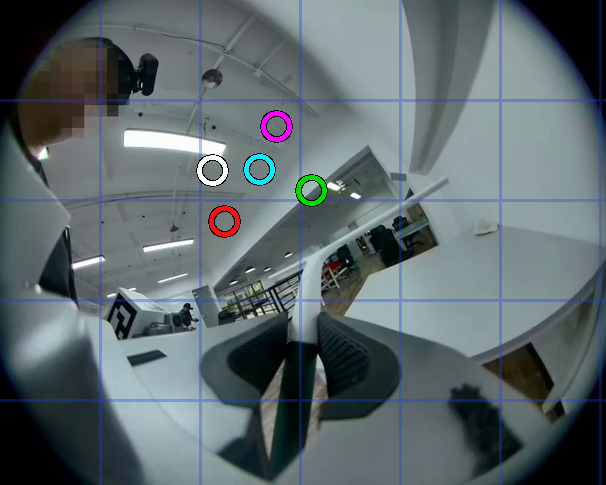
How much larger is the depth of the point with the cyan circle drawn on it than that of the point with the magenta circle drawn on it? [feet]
2.7 feet
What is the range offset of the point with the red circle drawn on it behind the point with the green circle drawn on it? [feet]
6.1 feet
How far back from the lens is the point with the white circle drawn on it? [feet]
7.3 feet
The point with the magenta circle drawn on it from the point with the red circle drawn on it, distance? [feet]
10.4 feet
